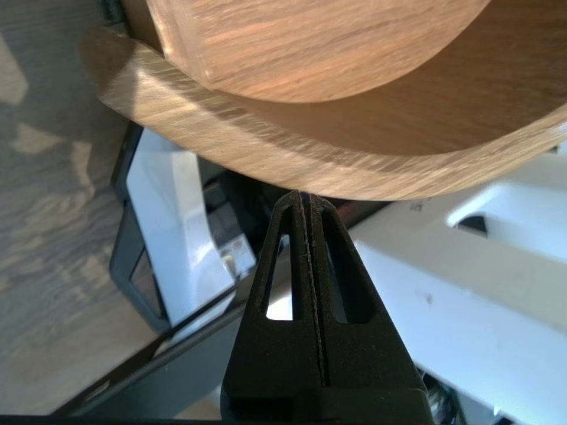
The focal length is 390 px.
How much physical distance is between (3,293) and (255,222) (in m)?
0.512

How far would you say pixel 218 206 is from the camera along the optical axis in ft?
1.787

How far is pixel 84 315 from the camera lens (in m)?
0.780

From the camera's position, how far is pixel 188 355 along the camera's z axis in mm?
261

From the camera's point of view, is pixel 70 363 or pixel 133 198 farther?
pixel 70 363

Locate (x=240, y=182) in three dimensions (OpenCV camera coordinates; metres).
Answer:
(-0.062, -0.044, 0.547)

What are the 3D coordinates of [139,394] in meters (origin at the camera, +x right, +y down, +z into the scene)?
(-0.097, 0.122, 0.252)

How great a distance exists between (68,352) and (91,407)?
669 mm

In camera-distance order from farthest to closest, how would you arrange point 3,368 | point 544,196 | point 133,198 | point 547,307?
point 3,368, point 133,198, point 544,196, point 547,307

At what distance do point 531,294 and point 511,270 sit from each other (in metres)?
0.021

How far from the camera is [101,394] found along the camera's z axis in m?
0.245

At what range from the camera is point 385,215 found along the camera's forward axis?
0.303 metres

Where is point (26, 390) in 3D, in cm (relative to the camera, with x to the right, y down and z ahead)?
(-54.7, 37.8, 78.7)

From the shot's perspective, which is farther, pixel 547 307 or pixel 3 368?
pixel 3 368

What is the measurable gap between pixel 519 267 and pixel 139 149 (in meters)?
0.384

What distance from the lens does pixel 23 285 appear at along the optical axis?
706mm

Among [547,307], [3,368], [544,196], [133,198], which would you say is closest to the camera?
[547,307]

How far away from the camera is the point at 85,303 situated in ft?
2.529

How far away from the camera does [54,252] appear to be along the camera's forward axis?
0.709 meters

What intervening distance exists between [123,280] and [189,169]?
0.633ft

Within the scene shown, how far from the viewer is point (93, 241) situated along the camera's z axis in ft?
2.403

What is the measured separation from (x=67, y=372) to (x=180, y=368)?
71.6cm
